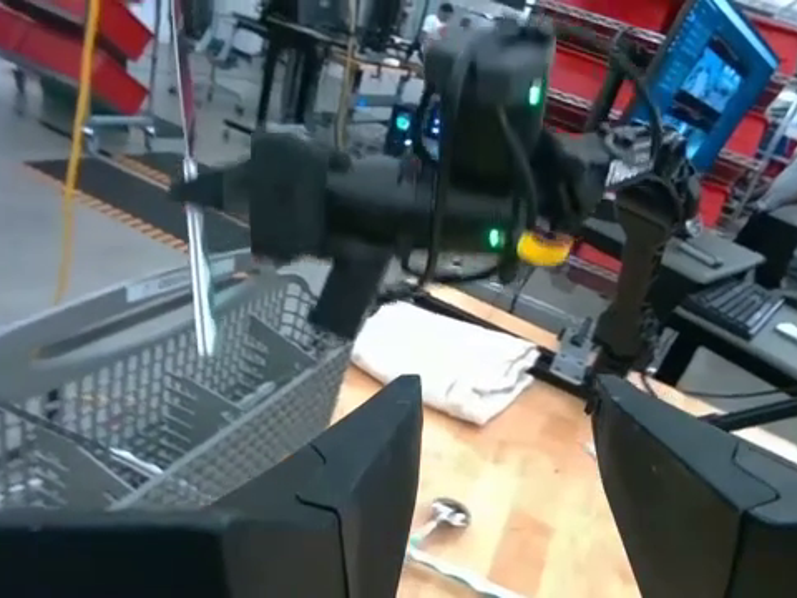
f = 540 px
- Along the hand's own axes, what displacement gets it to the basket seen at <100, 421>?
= 26.2 centimeters left, then 14.4 centimeters down, then 21.8 centimeters forward
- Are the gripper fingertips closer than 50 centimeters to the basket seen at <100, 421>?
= yes
